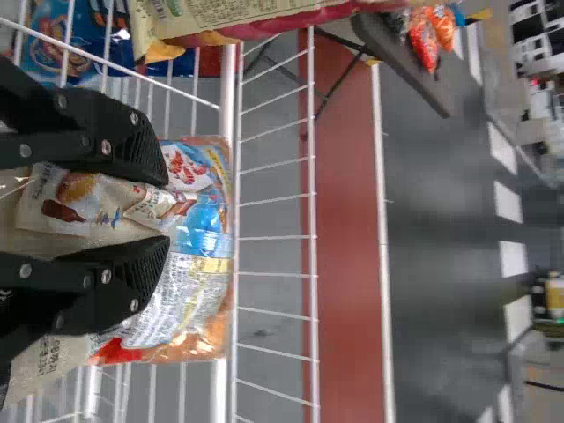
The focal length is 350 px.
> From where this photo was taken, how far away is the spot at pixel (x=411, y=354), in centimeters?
272.4 cm
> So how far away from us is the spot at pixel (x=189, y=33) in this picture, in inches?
9.6 in
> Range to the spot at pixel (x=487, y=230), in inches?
168.7 in
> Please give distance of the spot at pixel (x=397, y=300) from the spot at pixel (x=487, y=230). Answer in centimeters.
237.7 cm
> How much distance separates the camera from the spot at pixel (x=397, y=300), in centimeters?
264.0 cm
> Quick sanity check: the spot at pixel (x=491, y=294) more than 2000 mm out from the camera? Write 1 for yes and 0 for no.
1
